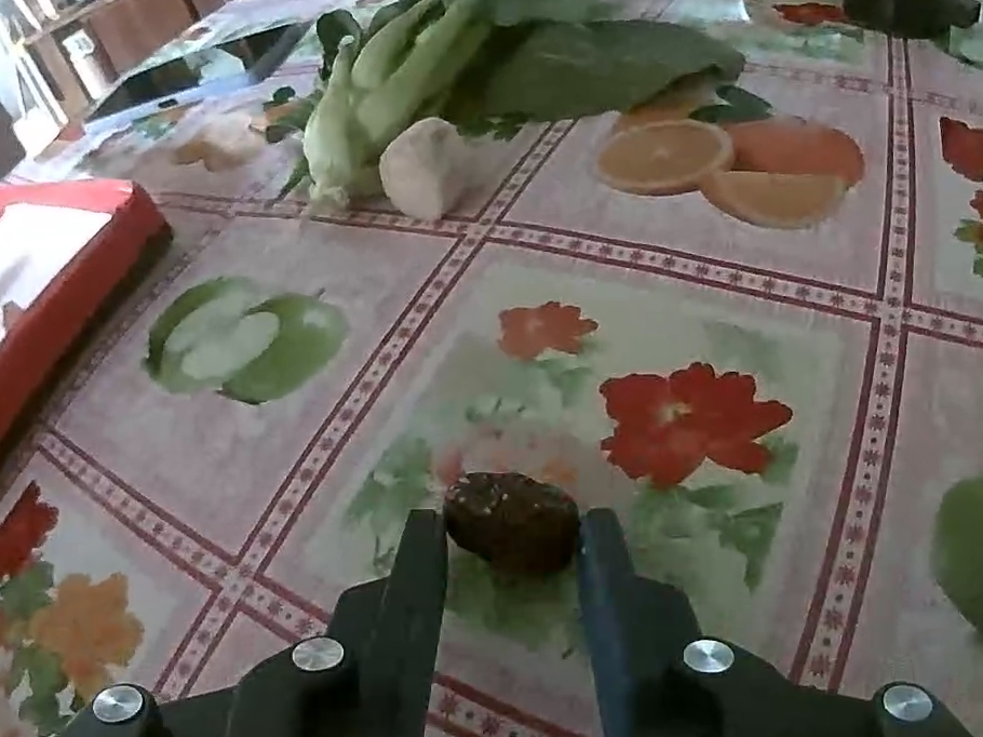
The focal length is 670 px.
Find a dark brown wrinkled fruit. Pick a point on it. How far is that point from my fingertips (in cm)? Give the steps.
Where the fingertips would meet: at (509, 541), depth ≈ 12.9 cm
Dark brown wrinkled fruit: at (517, 523), depth ≈ 12.2 cm
Ahead = object depth − fingertip depth = 12.2 − 12.9 = -0.7 cm
Right of the fingertips ≈ 0.2 cm
Down from the fingertips ≈ -0.6 cm
Total distance = √(ahead² + right² + down²) = √((-0.7)² + 0.2² + (-0.6)²) = 0.9 cm
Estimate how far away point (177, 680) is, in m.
0.127
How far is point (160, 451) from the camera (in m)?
0.174
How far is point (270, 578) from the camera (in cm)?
14.0
